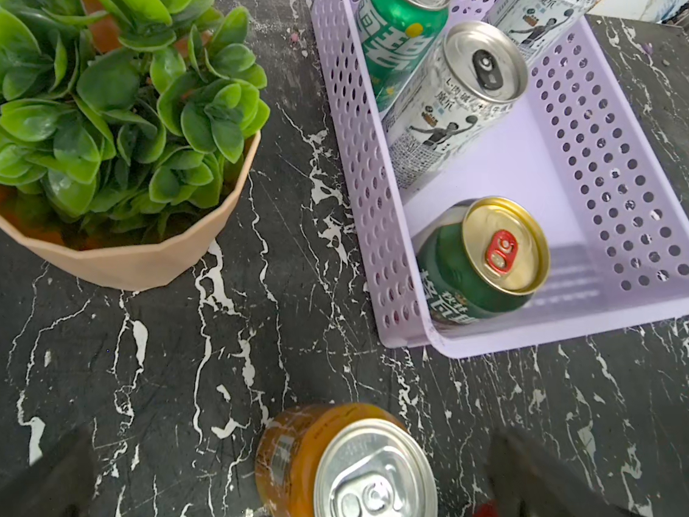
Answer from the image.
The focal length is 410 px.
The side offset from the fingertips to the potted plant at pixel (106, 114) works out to 0.075 m to the left.
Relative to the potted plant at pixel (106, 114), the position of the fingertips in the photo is lower.
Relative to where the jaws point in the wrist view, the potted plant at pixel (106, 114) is 0.049 m up.
